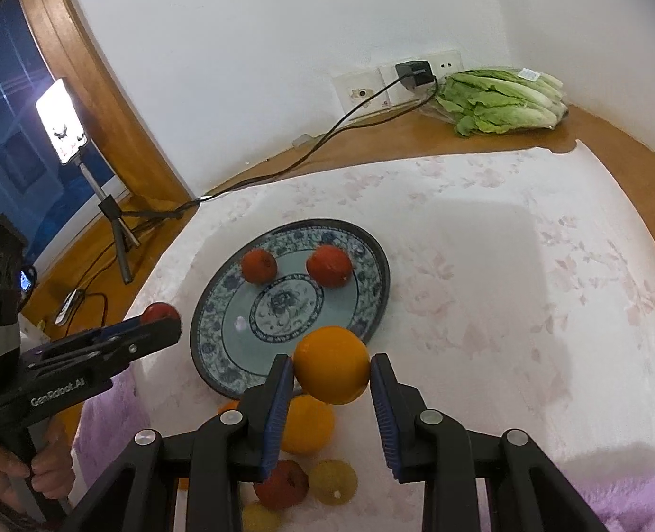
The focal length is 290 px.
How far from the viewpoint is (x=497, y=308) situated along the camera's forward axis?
172mm

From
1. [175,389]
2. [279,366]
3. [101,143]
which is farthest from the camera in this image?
[101,143]

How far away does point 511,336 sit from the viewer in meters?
0.155

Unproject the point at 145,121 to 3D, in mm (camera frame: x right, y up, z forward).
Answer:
(-324, 266, 402)

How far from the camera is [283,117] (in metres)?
0.478

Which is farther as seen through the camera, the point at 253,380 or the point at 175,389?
the point at 175,389

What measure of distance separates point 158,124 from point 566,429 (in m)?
0.640

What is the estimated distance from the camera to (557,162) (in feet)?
0.797

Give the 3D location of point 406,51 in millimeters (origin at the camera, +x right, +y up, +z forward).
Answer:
(143, 407, 425)

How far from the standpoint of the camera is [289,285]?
9.87 inches

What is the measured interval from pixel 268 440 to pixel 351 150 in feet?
1.372

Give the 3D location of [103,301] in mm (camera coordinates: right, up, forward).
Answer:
(-422, -57, 427)

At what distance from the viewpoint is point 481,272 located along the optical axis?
19.5 centimetres

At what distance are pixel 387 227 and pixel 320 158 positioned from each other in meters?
0.228

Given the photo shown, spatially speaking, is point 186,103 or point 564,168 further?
point 186,103

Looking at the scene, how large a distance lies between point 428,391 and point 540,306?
0.097 m

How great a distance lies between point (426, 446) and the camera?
6.5 cm

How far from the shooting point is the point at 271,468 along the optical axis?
6.5 cm

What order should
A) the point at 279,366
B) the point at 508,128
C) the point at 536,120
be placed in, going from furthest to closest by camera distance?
the point at 508,128 → the point at 536,120 → the point at 279,366

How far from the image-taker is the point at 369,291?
0.689 feet

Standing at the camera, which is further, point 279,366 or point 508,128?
point 508,128

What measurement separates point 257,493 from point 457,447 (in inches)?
4.88

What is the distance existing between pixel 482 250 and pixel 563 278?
0.231 feet
